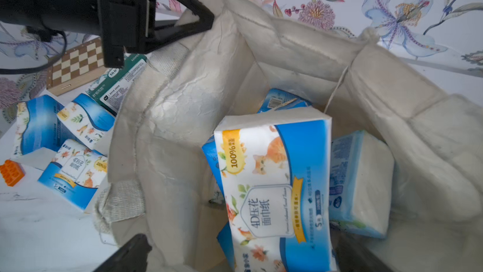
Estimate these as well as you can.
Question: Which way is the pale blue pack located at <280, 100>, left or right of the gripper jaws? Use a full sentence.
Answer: Compared with the jaws, the pale blue pack located at <280, 100> is off to the right.

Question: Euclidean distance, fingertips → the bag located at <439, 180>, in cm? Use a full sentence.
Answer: The distance from the fingertips to the bag located at <439, 180> is 17.2 centimeters.

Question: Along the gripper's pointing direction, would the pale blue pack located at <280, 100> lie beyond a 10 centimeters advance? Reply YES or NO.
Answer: YES

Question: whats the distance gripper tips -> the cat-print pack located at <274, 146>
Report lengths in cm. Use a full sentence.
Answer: Distance from the claw tips to the cat-print pack located at <274, 146> is estimated at 7.2 centimeters.

